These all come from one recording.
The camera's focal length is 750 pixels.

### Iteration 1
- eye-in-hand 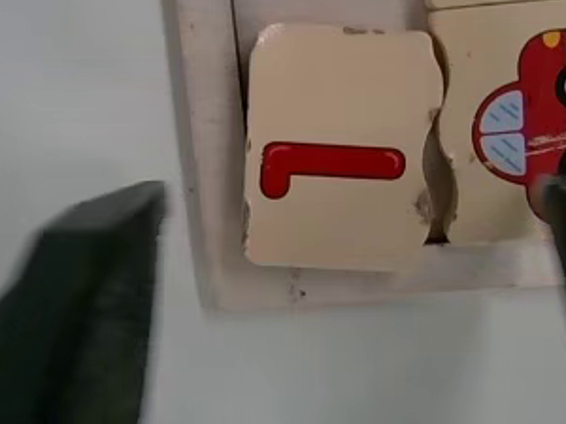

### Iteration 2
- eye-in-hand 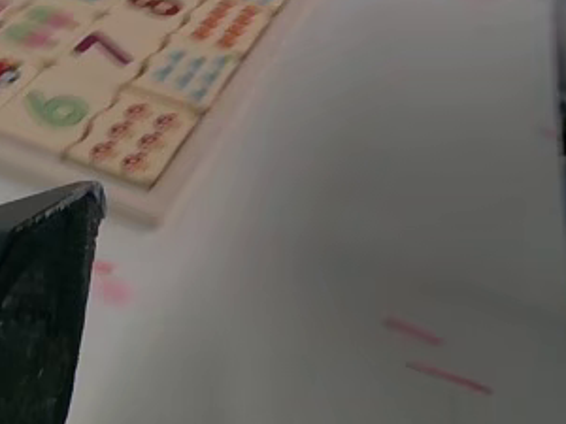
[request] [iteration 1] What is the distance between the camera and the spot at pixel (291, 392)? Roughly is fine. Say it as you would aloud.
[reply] twelve centimetres
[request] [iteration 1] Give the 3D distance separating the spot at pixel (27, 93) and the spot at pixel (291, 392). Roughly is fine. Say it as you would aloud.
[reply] six centimetres
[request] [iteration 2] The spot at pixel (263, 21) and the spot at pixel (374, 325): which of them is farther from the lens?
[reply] the spot at pixel (263, 21)
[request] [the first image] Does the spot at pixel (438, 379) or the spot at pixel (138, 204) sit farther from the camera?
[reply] the spot at pixel (438, 379)
